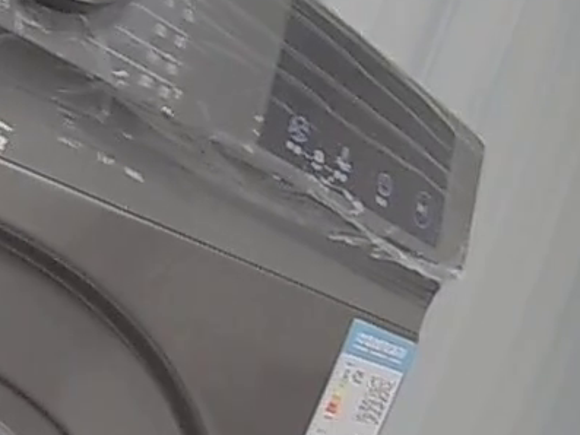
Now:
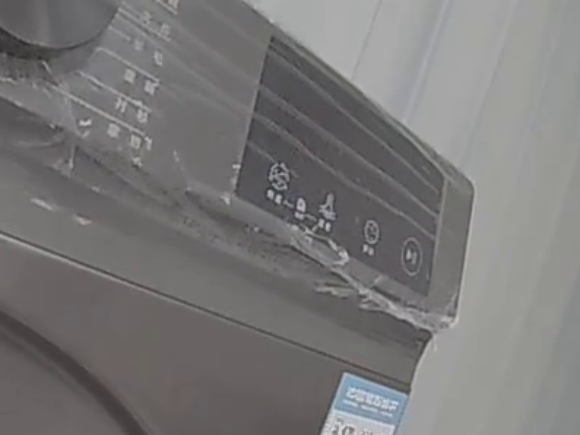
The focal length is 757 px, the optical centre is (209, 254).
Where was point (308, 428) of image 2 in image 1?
[320, 370]
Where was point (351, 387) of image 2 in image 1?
[361, 333]
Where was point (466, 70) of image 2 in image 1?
[483, 36]
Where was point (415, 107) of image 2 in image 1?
[431, 70]
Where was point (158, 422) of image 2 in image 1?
[178, 359]
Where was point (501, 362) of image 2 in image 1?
[509, 327]
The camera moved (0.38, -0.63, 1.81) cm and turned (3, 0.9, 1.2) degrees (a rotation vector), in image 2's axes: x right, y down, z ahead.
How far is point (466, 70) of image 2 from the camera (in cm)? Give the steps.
Same point in image 1: (483, 36)
Lens distortion: too large to triangulate
Estimated depth ≈ 132.4 cm
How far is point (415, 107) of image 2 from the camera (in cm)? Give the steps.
Same point in image 1: (431, 70)
Lens distortion: too large to triangulate
Estimated depth ≈ 124.7 cm
